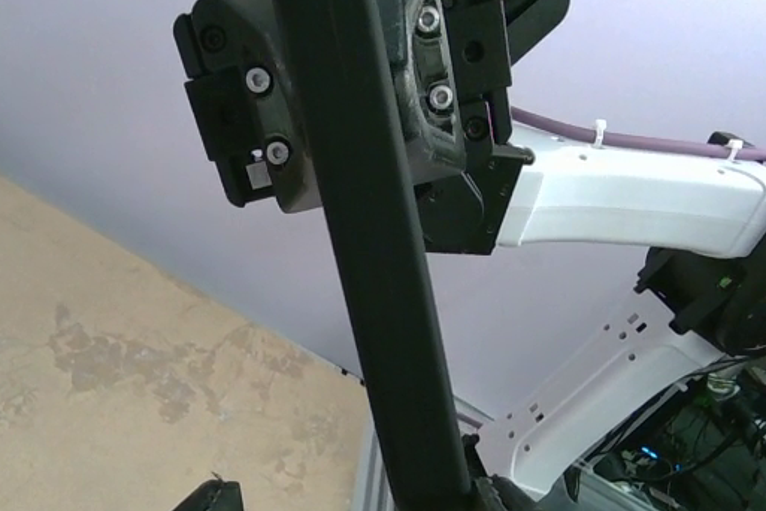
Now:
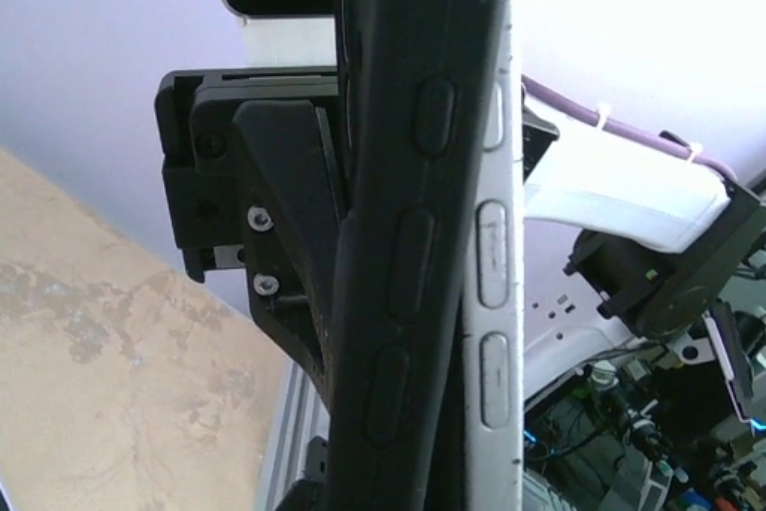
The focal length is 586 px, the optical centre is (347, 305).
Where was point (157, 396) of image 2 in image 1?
[243, 449]
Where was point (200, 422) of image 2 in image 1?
[286, 471]
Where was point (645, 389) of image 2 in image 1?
out of view
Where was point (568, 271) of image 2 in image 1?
[638, 289]
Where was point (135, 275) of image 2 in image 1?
[216, 332]
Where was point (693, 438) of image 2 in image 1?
out of view
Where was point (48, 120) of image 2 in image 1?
[130, 196]
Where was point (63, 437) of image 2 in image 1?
[157, 496]
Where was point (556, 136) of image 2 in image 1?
moved
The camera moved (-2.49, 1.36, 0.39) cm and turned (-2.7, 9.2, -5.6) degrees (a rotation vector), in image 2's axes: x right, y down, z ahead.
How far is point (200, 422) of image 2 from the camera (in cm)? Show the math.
Match in image 1: (286, 471)
Lens distortion: small
Without the rotation = (286, 471) rotated by (2.7, -9.2, 5.6) degrees = (175, 435)
Parallax in x = 175 - 200 = -25 px
Pixels from centre = 175 - 347 = -172 px
Depth = (focal length × move right - pixels from centre × move ahead) / parallax = (586 × (-2.49) - (-172) × 0.39) / (-25) = (-1459.14 - (-67.08)) / (-25) = -1392.06 / (-25) = 55.7 cm
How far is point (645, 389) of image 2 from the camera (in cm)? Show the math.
Match in image 1: out of view, so can't triangulate
Depth ≈ 163.0 cm
